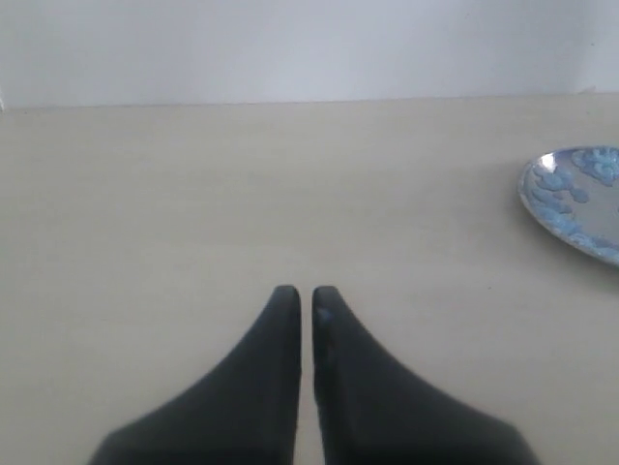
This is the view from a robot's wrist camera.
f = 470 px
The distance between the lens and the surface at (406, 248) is 0.393 meters.
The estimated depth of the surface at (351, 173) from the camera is 0.495 meters.
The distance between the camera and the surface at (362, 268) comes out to 0.374 meters.
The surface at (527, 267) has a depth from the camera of 0.369 meters.
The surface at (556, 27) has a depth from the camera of 0.586 meters.
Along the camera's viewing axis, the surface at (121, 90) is 0.660 meters out.
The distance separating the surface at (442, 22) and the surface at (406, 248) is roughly 0.336 meters.
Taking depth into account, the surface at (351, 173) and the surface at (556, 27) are 0.330 meters apart.
